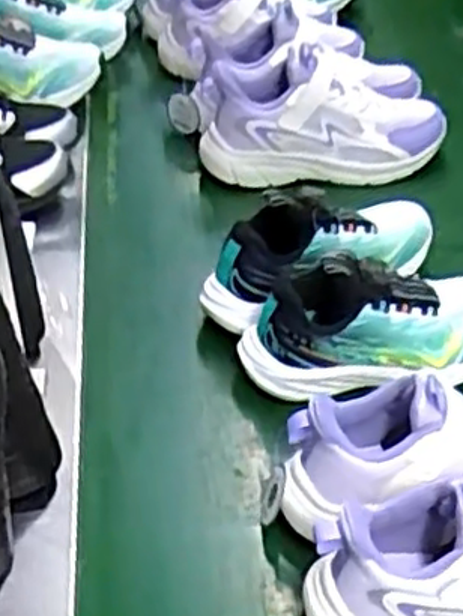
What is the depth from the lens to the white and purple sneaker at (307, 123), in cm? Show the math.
Opposite edges: (199, 127), (446, 122)
True span parallel to the image plane: about 26.4 cm
Apparent span = sqrt((446 - 199)^2 + (127 - 122)^2) = 247 px
Focal length: about 950 px
Depth = focal length * true span / apparent span = 950 * 26.4 / 247 = 101.5 cm
